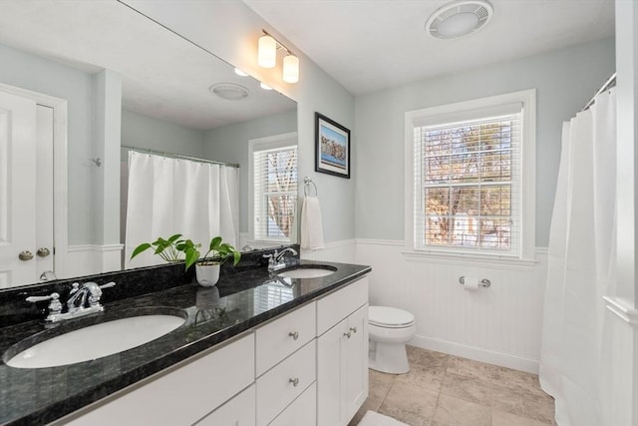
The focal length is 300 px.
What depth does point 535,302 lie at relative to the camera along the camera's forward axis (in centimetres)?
227

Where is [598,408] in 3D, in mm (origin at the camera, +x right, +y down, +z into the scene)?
(1347, 941, 1442)

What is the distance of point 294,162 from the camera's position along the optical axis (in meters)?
2.15

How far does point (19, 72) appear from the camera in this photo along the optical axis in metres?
0.91

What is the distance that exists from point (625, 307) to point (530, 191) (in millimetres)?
1416

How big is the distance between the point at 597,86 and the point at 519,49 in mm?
573

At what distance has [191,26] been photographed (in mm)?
1463

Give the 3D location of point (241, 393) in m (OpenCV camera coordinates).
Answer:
(-0.24, 0.56, 0.92)

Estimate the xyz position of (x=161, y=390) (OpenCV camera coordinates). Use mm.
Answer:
(-369, 417, 703)

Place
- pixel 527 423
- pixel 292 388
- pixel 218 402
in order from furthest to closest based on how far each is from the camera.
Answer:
1. pixel 527 423
2. pixel 292 388
3. pixel 218 402

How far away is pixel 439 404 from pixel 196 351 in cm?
181

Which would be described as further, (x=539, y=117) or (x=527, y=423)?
(x=539, y=117)

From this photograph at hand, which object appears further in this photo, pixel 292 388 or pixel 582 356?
pixel 582 356

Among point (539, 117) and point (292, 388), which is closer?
point (292, 388)

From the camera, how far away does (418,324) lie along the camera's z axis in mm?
2725

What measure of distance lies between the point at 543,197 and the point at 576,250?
65cm

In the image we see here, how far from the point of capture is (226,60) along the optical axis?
5.40 ft

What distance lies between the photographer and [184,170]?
1.44 meters

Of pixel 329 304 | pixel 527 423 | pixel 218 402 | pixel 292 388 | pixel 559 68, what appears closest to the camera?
pixel 218 402

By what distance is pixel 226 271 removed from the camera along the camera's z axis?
1621 millimetres

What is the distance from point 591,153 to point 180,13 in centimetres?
227

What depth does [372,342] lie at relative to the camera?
2443 mm

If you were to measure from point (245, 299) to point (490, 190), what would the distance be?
7.18 feet
